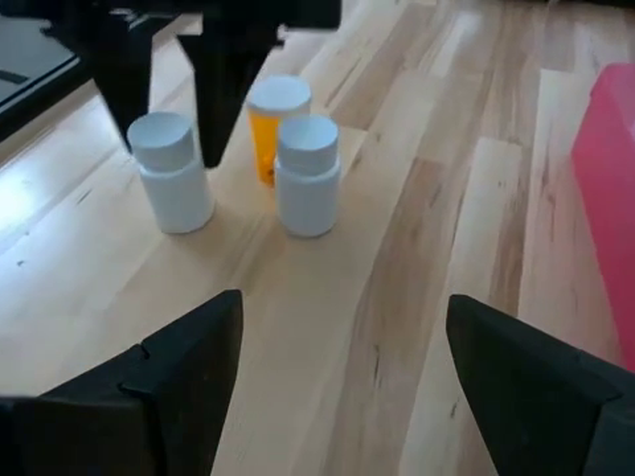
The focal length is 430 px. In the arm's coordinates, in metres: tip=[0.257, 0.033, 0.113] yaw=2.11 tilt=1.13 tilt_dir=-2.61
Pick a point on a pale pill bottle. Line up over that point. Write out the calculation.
Pale pill bottle: pixel (160, 132)
Where the gripper would land: (331, 466)
Offset right in the image ≈ -0.095 m
Offset up in the image ≈ 0.150 m
Image right, in the arm's axes = (cos(yaw), sin(yaw)) = (cos(2.11), sin(2.11)) = (-0.513, 0.858)
Image up, in the arm's axes = (-sin(yaw), cos(yaw)) = (-0.858, -0.513)
Move = offset right × image right + offset up × image up = -0.095 × (-0.513, 0.858) + 0.150 × (-0.858, -0.513) = (-0.080, -0.158) m
New position = tip + move = (0.257, 0.033) + (-0.080, -0.158) = (0.177, -0.125) m
Length of the move = √((-0.080)² + (-0.158)²) = 0.177 m
Lined up already (within 0.02 m)? 0.177 ≥ 0.02, so no
